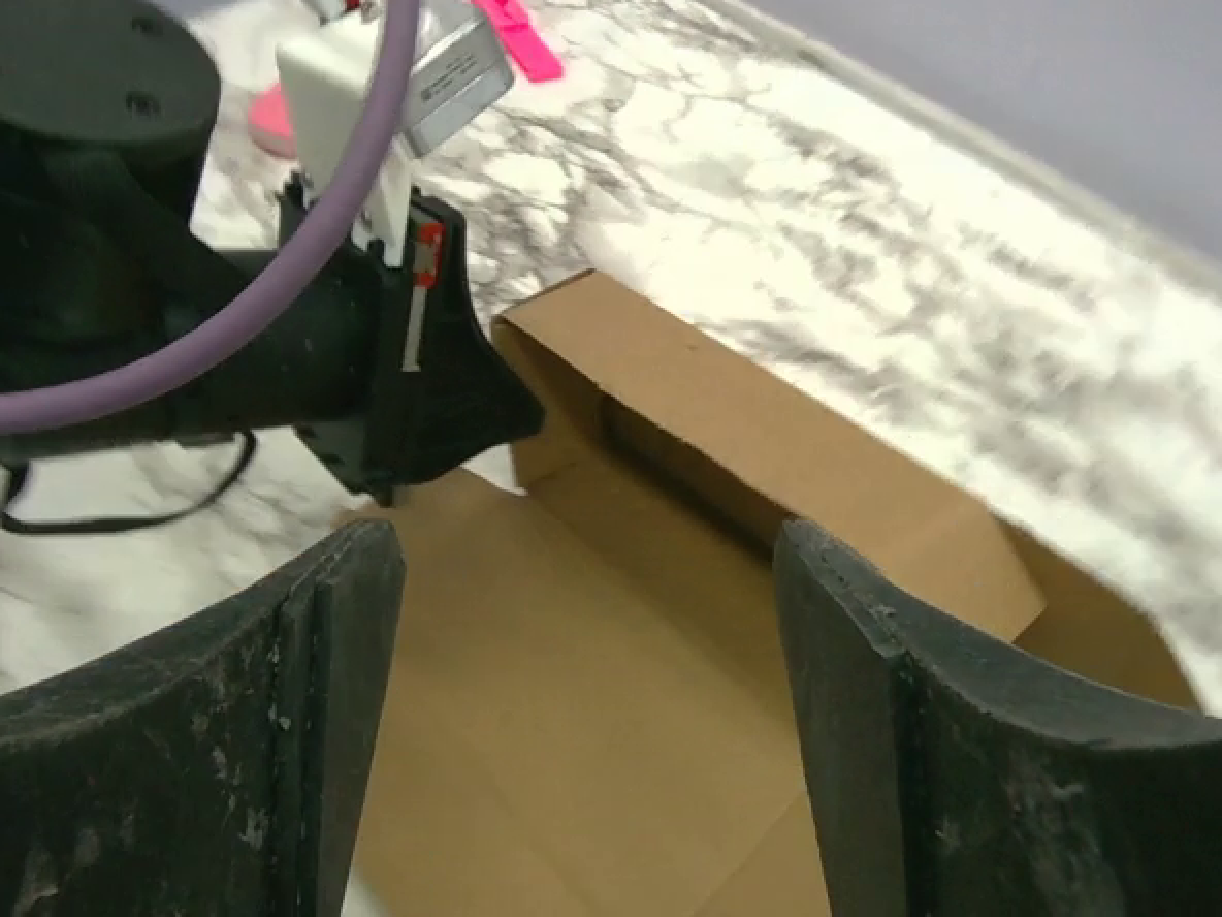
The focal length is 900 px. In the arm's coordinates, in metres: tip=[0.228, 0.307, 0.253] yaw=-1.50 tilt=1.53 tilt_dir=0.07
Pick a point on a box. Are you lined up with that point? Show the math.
Box: at (589, 783)
Going straight down, the gripper lands at: (543, 849)
Error right in the image ≈ 0.016 m
Error up in the image ≈ 0.022 m
Image right, in the arm's axes = (cos(yaw), sin(yaw)) = (cos(-1.50), sin(-1.50)) = (0.071, -0.997)
Image up, in the arm's axes = (-sin(yaw), cos(yaw)) = (0.997, 0.071)
Move = error right * image right + error up * image up = 0.016 * (0.071, -0.997) + 0.022 * (0.997, 0.071) = (0.023, -0.014) m
New position = tip + move = (0.228, 0.307) + (0.023, -0.014) = (0.251, 0.293) m
Length of the move = sqrt(0.023^2 + (-0.014)^2) = 0.027 m
Lined up (within 0.02 m)? 0.027 >= 0.02, so no
